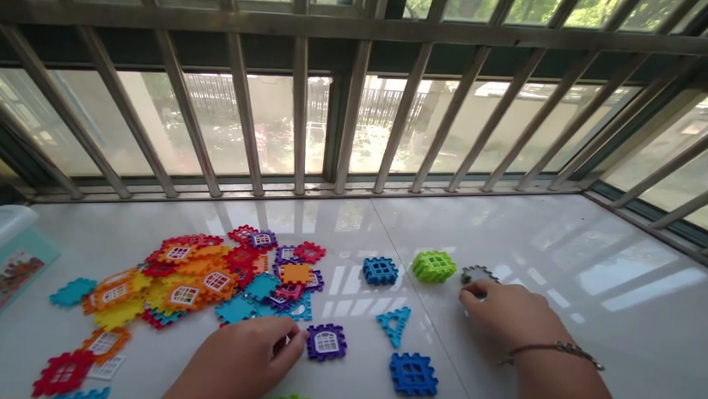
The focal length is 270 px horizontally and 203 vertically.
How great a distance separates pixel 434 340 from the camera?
1.257ft

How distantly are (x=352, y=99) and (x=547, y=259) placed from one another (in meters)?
0.99

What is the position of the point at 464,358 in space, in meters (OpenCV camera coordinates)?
(0.146, 0.283, 0.371)

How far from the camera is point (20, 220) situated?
0.32 meters

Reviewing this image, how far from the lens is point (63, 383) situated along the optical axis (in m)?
0.26

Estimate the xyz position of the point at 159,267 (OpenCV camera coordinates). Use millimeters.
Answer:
(-318, 146, 391)

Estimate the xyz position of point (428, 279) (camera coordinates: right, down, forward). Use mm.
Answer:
(122, 179, 465)

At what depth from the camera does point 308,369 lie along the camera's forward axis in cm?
32.5

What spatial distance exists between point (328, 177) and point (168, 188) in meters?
0.38

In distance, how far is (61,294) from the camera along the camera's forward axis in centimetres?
34.6

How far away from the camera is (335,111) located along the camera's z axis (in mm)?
560

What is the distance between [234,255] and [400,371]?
0.34m

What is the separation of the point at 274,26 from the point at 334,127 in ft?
0.82

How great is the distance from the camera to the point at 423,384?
325 mm

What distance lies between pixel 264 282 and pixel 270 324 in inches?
5.72

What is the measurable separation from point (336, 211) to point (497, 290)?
57.2 centimetres

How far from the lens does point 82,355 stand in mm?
285

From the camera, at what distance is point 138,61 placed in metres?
0.56
